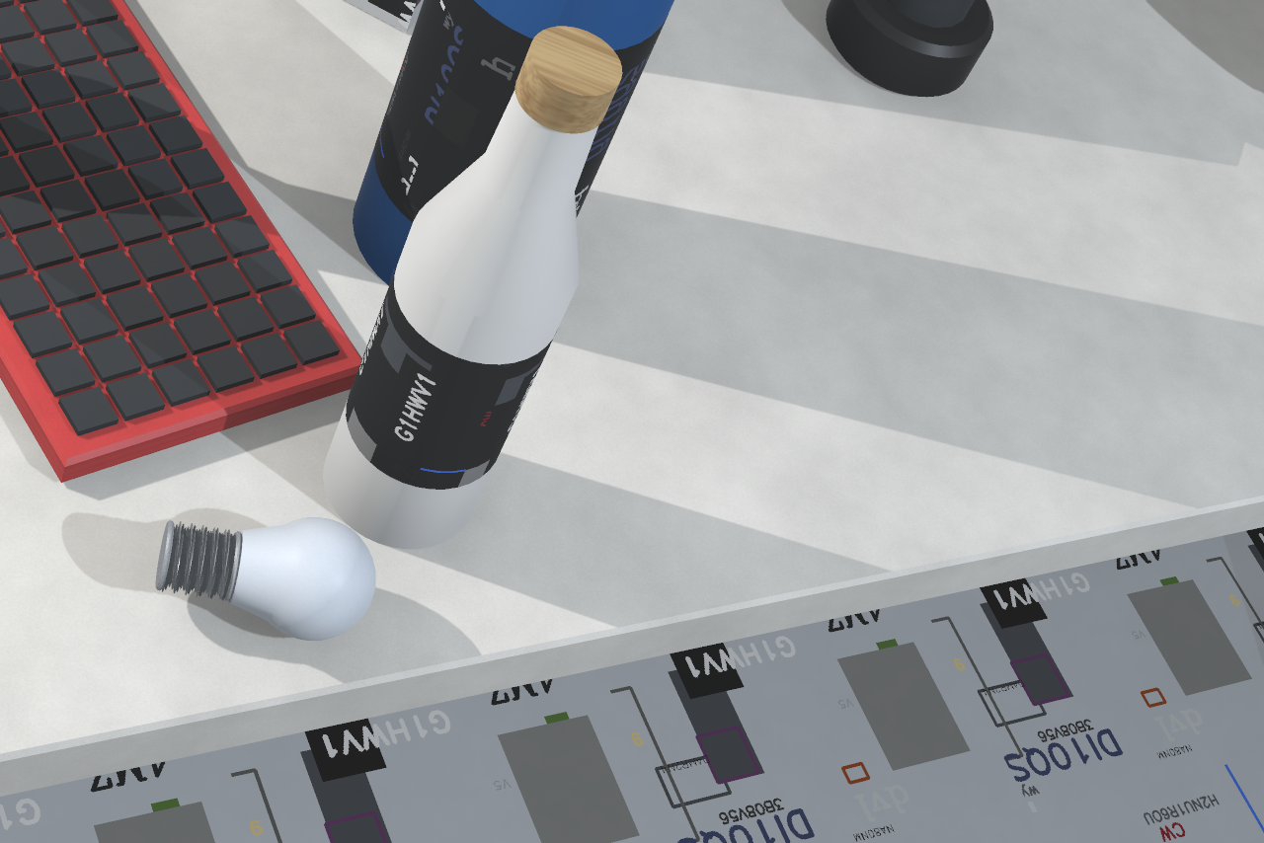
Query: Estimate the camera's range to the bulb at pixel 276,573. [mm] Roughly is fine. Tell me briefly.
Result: Roughly 791 mm from the viewpoint.
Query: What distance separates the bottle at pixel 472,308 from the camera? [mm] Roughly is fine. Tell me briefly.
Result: 753 mm or so.
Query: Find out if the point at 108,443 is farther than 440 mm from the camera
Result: yes
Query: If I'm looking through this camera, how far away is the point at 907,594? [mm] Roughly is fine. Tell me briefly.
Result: I'd estimate 951 mm.
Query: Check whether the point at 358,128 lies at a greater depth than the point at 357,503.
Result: yes
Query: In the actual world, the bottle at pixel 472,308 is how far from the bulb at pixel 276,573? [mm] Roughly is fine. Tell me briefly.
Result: Roughly 121 mm.
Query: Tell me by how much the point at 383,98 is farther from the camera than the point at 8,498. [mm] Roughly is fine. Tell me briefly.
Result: 184 mm, approximately.
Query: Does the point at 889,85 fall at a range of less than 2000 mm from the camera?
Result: yes
